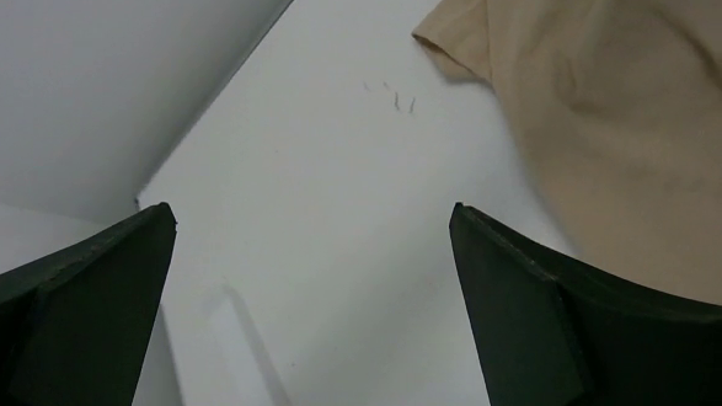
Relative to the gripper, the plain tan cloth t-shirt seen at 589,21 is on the right.
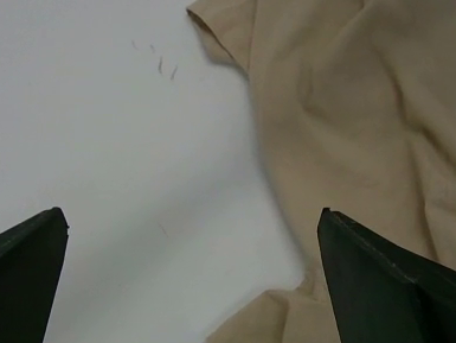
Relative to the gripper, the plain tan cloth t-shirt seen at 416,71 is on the right.
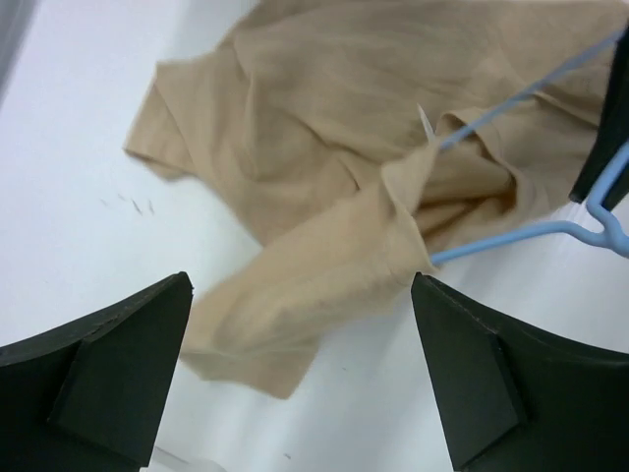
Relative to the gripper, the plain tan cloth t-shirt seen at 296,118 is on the left.
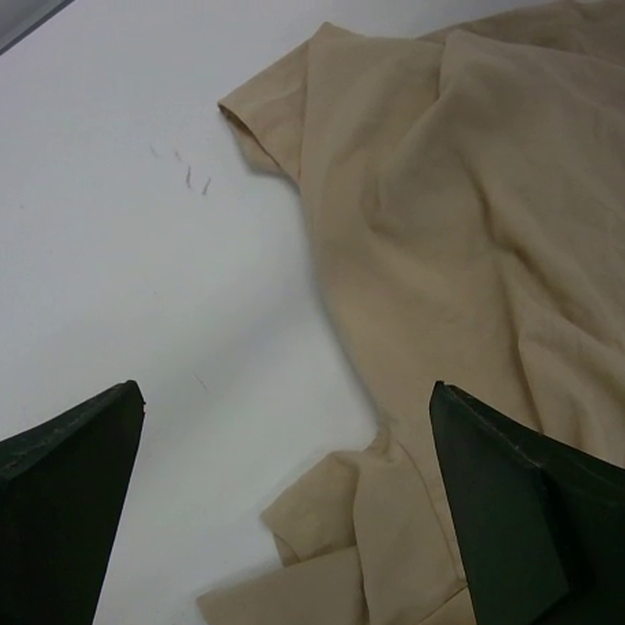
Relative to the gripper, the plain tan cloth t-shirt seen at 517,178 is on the right.
